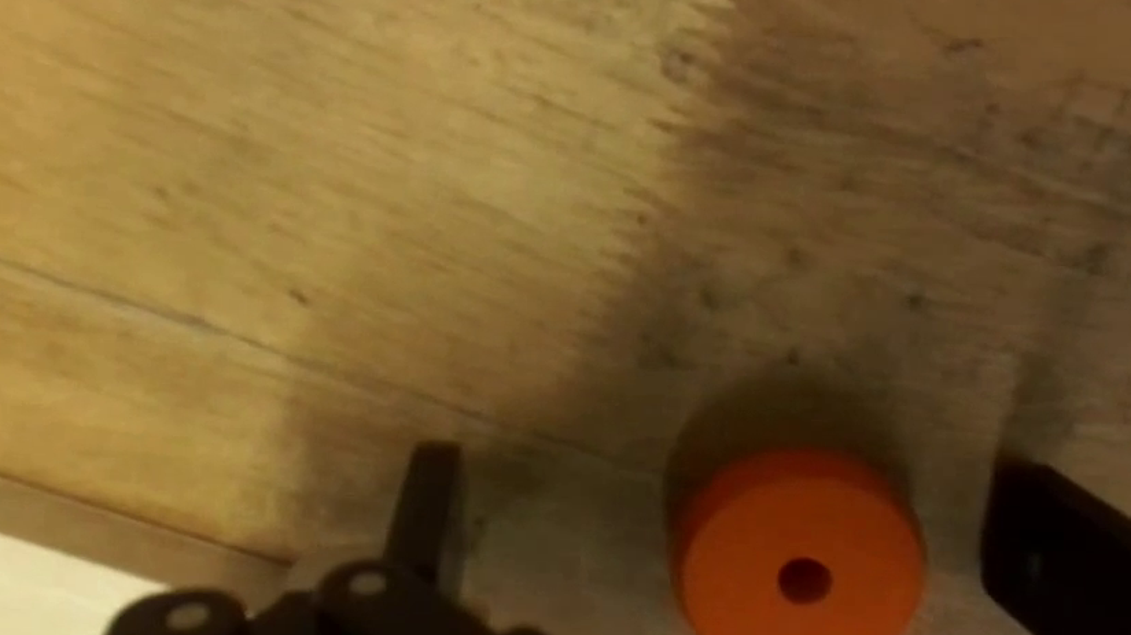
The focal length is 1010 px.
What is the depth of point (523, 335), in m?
0.15
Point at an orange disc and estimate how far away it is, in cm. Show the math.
Location: (795, 564)
Opposite edges: (673, 563), (924, 563)
Size in the image = 924 - 673 = 251 px
Actual size ≈ 3.6 cm
Depth = focal length * actual size / size in the image = 1010 * 3.6 / 251 = 14.5 cm
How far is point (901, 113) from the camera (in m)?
0.13
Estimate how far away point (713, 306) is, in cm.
14.5
